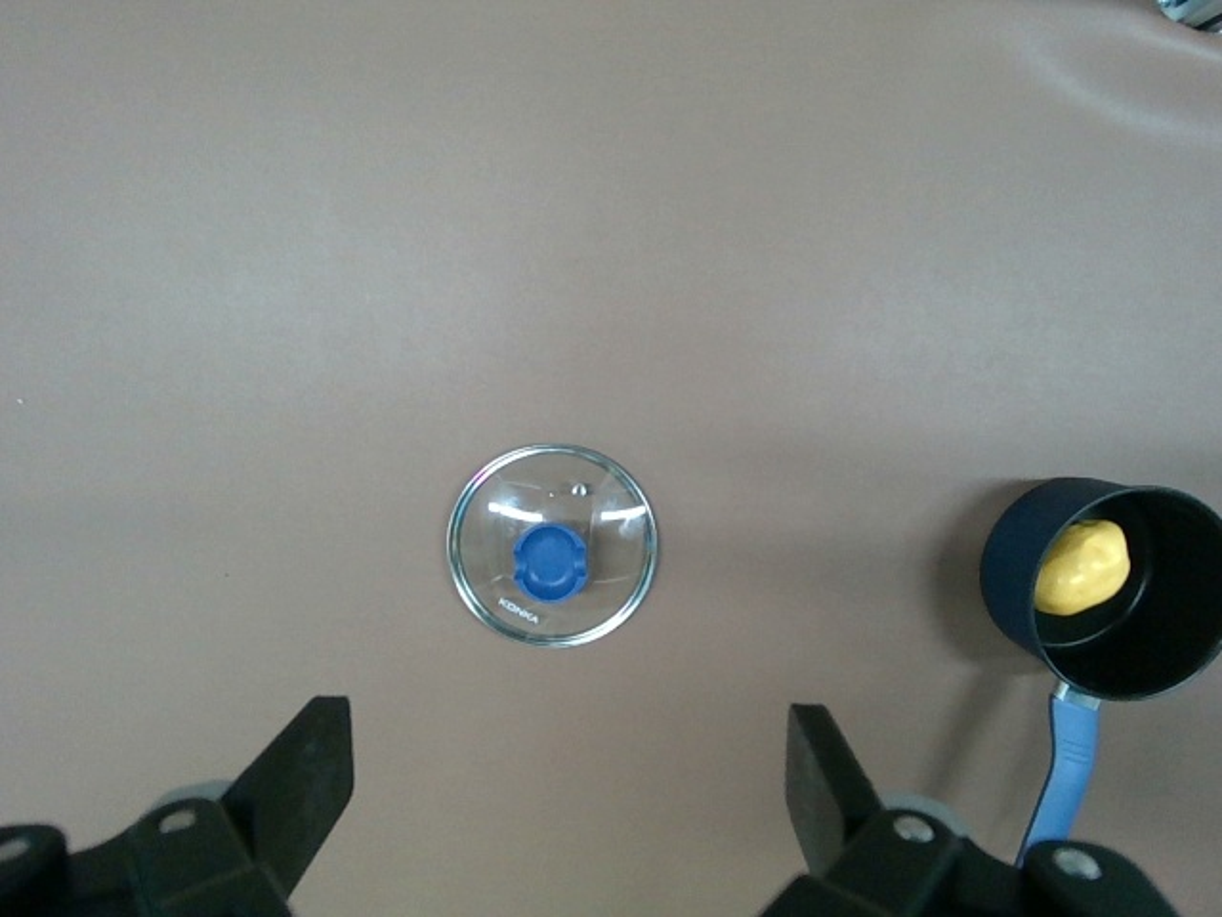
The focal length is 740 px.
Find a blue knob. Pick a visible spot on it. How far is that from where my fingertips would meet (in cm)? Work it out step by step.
Where the fingertips would meet: pixel (570, 746), depth ≈ 16.4 cm
Blue knob: pixel (548, 553), depth ≈ 55.4 cm
Forward = object depth - fingertip depth = 55.4 - 16.4 = 39.0 cm
Right of the fingertips ≈ -4.0 cm
Down from the fingertips ≈ 0.2 cm
Straight-line distance = √(forward² + right² + down²) = √(39.0² + (-4.0)² + 0.2²) = 39.2 cm
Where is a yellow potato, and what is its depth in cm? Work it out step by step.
Pixel: (1083, 572)
Edges: (1041, 568), (1129, 568)
Apparent size = 1129 - 1041 = 88 px
Physical size ≈ 6.9 cm
Distance = focal length × physical size / apparent size = 740 × 6.9 / 88 = 58.0 cm
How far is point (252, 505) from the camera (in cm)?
59.7
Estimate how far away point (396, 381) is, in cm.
59.0
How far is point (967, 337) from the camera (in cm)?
60.9
